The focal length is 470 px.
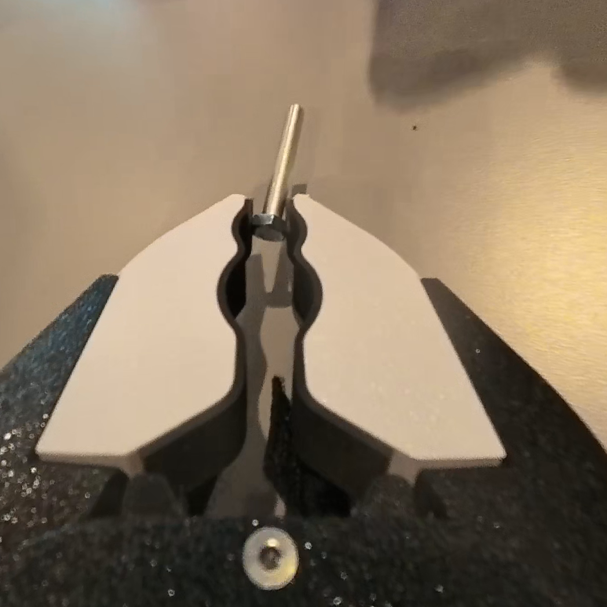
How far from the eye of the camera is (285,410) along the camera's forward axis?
5.86 inches

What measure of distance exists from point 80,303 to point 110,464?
3.4 cm

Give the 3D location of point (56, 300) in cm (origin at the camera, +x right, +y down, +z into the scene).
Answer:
(-10.4, -0.3, 18.7)

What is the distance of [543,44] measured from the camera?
155mm

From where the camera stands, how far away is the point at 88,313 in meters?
0.08

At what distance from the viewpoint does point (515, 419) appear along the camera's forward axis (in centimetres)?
7.5

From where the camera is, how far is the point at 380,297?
0.305 feet

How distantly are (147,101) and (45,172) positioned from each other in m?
0.06

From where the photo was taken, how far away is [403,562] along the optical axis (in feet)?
0.18

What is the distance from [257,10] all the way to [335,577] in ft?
0.73

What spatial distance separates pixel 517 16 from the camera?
0.525ft

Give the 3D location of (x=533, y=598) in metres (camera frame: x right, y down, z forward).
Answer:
(0.022, 0.029, 0.054)

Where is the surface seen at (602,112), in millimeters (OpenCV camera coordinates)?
(90, -60, 144)

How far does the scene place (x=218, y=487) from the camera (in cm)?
14.9

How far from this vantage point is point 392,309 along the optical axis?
0.09 meters
